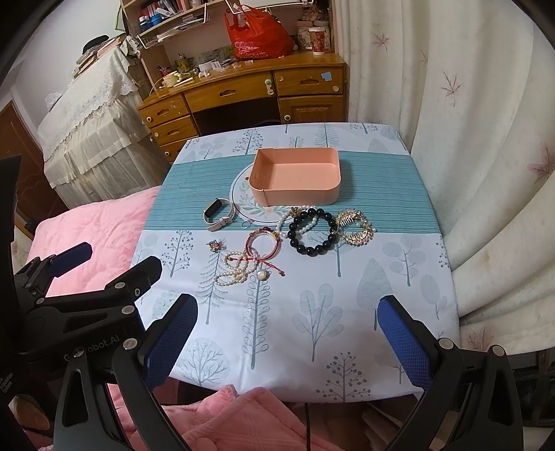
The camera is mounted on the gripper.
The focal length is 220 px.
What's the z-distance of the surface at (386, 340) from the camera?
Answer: about 0.281 m
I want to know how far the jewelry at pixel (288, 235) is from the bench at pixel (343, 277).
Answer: about 0.128 m
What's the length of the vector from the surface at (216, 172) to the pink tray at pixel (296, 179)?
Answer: about 0.225 m
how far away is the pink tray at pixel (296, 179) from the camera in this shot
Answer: about 0.501 m
